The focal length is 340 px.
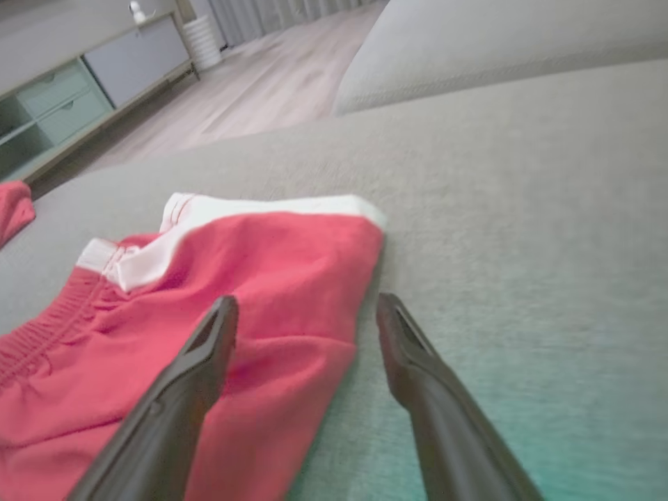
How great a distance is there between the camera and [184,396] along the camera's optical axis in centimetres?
6.8

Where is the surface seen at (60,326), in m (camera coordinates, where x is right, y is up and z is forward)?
(-0.117, -0.032, 0.133)

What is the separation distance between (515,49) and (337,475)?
489 millimetres

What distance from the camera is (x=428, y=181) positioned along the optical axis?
193mm

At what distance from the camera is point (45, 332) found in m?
0.130

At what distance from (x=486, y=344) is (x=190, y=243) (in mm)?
119

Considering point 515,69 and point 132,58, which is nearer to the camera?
point 515,69

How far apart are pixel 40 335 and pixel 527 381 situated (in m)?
0.184

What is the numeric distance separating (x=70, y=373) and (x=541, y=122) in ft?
0.876

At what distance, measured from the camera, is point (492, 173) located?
0.605 ft

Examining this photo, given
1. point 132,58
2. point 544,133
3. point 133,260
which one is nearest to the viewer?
point 133,260

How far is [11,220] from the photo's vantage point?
0.355 metres

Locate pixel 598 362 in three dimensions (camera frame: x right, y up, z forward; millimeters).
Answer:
(80, -34, 107)

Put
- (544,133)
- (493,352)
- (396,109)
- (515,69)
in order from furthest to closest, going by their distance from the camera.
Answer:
1. (515,69)
2. (396,109)
3. (544,133)
4. (493,352)

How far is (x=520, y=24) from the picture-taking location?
17.69 inches

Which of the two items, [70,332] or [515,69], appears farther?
[515,69]

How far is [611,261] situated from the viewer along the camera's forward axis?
13.0cm

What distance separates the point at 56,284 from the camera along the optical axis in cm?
23.0

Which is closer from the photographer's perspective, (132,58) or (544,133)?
(544,133)

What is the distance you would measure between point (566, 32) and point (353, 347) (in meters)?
0.478

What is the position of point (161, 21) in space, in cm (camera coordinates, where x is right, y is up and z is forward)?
(-120.7, 160.6, 237.9)

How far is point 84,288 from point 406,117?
24.5 cm

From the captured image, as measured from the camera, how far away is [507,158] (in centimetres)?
19.2
